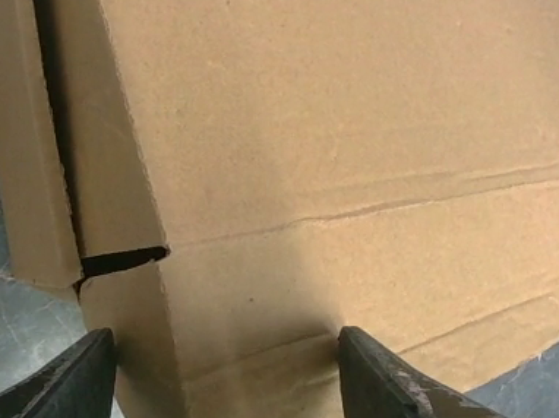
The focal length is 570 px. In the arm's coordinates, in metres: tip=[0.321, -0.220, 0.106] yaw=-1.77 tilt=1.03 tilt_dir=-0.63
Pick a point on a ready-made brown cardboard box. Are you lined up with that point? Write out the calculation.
Ready-made brown cardboard box: pixel (322, 124)
Spot straight below the gripper: (219, 340)
Error right in the image: about 0.026 m
Error up in the image: about 0.057 m
Image right, in the arm's axes = (cos(yaw), sin(yaw)) = (cos(-1.77), sin(-1.77)) = (-0.198, -0.980)
Image up, in the arm's axes = (-sin(yaw), cos(yaw)) = (0.980, -0.198)
Move = error right * image right + error up * image up = 0.026 * (-0.198, -0.980) + 0.057 * (0.980, -0.198) = (0.051, -0.037) m
New position = tip + move = (0.321, -0.220) + (0.051, -0.037) = (0.372, -0.257) m
Distance to move = sqrt(0.051^2 + (-0.037)^2) = 0.063 m
Lined up (within 0.02 m)? 0.063 >= 0.02, so no
